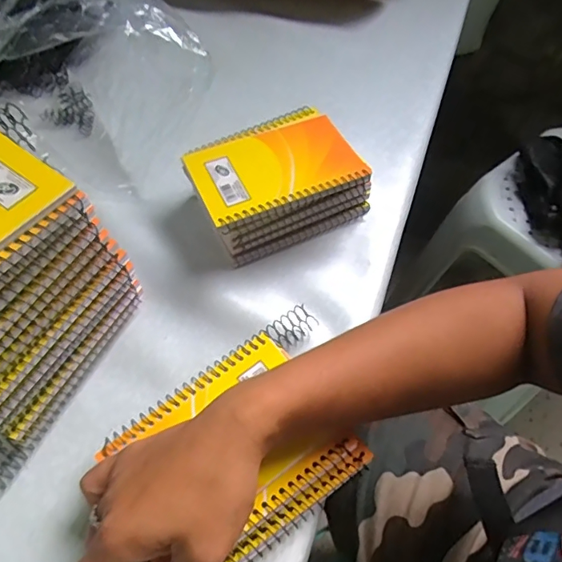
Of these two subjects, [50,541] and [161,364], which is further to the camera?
[161,364]

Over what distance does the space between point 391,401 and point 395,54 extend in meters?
0.444

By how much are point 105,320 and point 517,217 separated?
24.81 inches

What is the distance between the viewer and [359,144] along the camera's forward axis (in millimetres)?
473

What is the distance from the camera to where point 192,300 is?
0.373 metres

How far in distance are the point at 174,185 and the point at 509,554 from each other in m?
0.369

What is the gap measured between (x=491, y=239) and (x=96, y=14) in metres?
0.609

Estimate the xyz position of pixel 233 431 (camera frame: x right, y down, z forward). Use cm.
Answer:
(-2.4, 7.6, 24.6)

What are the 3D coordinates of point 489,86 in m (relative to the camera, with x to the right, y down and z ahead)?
(0.511, -0.478, 1.185)

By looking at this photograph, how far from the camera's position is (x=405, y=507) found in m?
0.438

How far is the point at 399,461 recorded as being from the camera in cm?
47.1

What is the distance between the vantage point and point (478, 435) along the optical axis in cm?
46.5

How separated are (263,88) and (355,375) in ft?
1.173

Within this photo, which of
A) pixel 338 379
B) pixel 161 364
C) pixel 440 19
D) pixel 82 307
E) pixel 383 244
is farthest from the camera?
pixel 440 19

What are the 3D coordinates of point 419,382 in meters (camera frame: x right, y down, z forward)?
(0.081, 0.059, 0.283)

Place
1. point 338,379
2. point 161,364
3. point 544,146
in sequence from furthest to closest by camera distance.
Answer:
point 544,146 > point 161,364 > point 338,379

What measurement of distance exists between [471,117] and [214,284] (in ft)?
3.732

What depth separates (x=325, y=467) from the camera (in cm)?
29.2

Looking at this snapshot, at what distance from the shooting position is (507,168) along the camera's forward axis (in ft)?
2.559

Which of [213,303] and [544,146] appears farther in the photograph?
[544,146]

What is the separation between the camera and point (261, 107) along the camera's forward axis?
507 mm

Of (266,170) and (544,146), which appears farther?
(544,146)

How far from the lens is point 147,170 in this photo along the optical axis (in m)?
0.435
